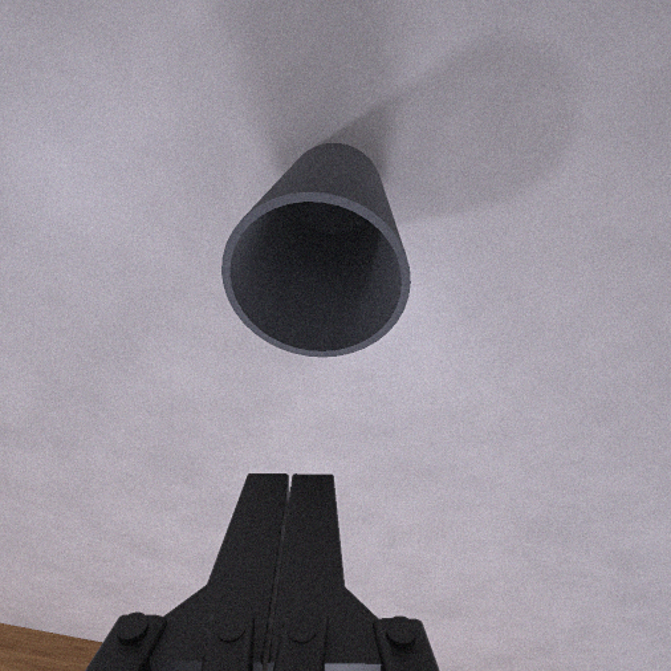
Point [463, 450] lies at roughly 34.1 cm from the camera.
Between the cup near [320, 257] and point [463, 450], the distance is 18.9 cm.
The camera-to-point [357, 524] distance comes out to 40.9 cm.
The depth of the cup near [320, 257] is 22.9 cm.
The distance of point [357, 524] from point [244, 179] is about 30.0 cm.
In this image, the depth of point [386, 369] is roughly 30.1 cm.
